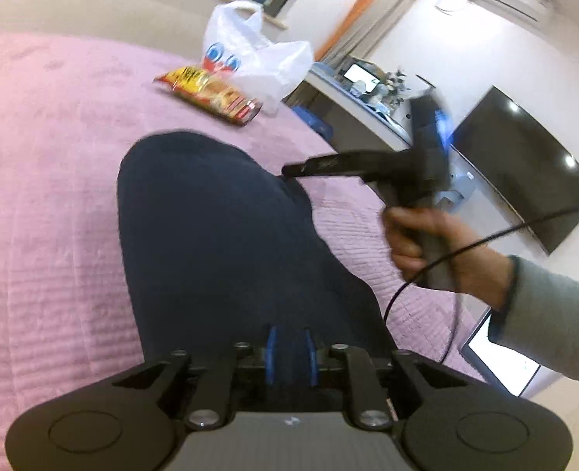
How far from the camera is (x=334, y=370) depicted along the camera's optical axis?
0.090 metres

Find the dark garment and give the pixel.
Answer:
(222, 236)

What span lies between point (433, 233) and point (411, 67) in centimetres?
208.2

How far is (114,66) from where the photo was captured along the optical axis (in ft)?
1.849

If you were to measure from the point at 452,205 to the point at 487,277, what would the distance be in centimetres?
155.2

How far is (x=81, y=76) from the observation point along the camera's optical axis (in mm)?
438

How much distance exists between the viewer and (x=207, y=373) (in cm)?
7.6

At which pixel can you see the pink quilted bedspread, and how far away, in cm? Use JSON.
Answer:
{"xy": [51, 205], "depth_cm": 21.4}

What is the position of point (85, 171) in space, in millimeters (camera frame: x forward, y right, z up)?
(272, -235, 79)

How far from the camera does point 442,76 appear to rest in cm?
160.2

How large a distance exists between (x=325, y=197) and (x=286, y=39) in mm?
1730

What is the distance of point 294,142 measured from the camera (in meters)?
0.776

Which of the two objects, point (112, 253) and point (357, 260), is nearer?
point (112, 253)

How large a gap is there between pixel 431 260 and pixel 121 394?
0.272m

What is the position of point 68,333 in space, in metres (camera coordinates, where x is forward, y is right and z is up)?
(0.154, -0.157, -0.065)

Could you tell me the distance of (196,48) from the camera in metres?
1.431

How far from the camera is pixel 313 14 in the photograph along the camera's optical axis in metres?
1.640

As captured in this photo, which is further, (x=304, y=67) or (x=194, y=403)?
(x=304, y=67)

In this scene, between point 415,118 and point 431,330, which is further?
point 431,330
